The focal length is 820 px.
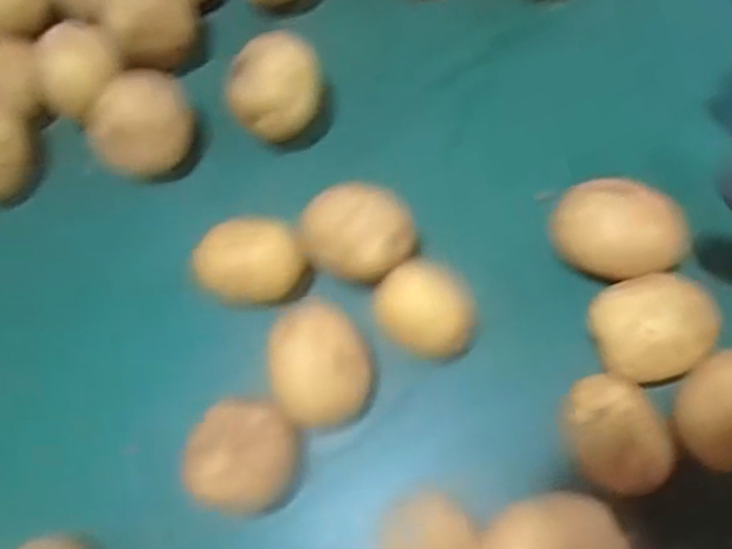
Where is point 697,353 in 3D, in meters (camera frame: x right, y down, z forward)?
(0.153, 0.037, 0.377)

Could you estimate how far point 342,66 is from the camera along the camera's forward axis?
0.486 m

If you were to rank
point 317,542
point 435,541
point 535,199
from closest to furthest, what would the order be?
point 435,541, point 317,542, point 535,199

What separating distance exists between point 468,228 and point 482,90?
8.4 cm

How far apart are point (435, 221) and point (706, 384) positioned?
17.0 cm

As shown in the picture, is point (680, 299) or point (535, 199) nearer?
point (680, 299)

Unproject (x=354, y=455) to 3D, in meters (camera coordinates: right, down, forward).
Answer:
(-0.006, 0.096, 0.432)

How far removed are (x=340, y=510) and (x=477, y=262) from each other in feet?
0.505

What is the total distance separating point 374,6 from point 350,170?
0.102m

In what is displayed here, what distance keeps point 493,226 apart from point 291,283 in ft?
0.397

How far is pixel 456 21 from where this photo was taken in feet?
1.602

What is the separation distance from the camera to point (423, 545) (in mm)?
361

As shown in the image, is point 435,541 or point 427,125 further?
point 427,125

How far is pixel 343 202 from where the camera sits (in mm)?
403

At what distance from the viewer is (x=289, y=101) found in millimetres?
442

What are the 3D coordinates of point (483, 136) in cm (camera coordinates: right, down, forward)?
(6.8, -8.0, 47.3)

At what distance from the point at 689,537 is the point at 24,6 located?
469 mm

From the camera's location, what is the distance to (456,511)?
36.6cm

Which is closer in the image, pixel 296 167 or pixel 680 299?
pixel 680 299

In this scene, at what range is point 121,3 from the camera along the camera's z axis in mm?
465

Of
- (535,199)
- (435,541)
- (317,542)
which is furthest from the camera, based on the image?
(535,199)

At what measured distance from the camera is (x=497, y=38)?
0.486 meters

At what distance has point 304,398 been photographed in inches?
15.33
